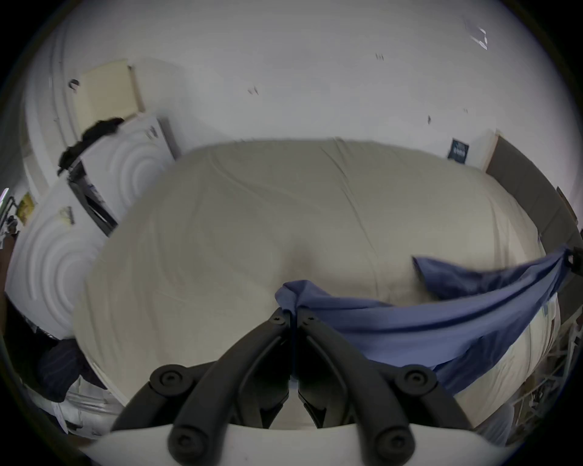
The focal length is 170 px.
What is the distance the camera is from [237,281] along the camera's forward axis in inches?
13.30

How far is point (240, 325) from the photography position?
0.911 feet

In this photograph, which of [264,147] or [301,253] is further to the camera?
[264,147]

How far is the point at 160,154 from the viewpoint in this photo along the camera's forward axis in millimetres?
736

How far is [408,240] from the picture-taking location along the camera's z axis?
0.370m

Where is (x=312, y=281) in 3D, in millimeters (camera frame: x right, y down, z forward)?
(41, 93, 327)

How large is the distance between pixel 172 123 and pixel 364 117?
1.214 metres

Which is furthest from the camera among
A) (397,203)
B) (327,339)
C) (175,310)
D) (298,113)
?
(298,113)

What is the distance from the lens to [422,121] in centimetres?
63.7

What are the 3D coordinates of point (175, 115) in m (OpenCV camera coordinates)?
(-0.766, -0.784, 0.792)

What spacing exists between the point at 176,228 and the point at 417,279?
663mm

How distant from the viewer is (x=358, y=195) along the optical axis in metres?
0.501

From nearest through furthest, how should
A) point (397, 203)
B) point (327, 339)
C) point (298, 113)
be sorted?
point (327, 339), point (397, 203), point (298, 113)

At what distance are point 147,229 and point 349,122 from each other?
1.040m

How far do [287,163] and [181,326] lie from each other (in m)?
0.671

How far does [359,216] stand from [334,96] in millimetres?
684

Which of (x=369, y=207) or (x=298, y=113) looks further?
(x=298, y=113)

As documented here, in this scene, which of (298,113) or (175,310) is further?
(298,113)

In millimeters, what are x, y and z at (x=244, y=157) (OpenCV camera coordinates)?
(-235, -380, 787)

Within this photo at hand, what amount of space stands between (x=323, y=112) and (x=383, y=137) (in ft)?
1.180

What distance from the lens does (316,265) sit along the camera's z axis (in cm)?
35.0

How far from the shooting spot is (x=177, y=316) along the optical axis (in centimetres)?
28.5

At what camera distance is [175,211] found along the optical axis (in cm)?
53.0
